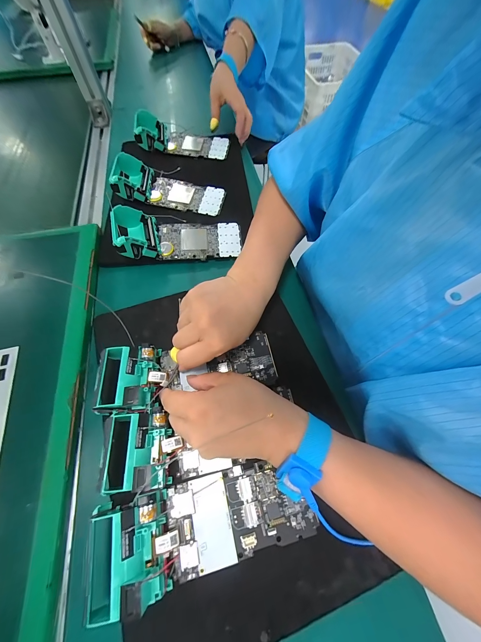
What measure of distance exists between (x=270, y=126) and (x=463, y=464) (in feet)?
3.214

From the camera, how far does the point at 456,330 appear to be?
0.509 feet

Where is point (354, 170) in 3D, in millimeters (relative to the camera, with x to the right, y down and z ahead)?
(105, -139, 221)

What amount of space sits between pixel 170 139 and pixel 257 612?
0.696 metres

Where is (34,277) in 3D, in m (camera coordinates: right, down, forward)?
(-0.320, -0.068, 0.370)

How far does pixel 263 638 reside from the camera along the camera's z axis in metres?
0.183

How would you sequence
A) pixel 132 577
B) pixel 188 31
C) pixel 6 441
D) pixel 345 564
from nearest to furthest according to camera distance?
pixel 132 577 → pixel 345 564 → pixel 6 441 → pixel 188 31

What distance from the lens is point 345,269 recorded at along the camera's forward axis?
9.06 inches

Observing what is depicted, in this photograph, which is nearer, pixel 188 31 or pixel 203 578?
pixel 203 578

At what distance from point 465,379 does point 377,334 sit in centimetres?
6.7

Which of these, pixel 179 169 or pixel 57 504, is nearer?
pixel 57 504

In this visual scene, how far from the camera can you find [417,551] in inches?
6.71

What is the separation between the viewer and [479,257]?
0.464ft

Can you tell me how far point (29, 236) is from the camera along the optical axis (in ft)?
1.187

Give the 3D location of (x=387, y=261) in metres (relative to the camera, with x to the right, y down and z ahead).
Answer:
(0.120, -0.048, 0.194)

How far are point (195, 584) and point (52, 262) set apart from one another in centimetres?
43.8

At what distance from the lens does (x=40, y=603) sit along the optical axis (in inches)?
7.16

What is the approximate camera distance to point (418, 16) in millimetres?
161

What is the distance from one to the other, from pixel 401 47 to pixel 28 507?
18.49 inches

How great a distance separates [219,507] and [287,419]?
108 mm

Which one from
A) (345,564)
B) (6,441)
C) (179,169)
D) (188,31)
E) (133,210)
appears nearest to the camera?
(345,564)

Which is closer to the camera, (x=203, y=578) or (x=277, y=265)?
(x=203, y=578)

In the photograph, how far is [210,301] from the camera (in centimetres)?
23.2
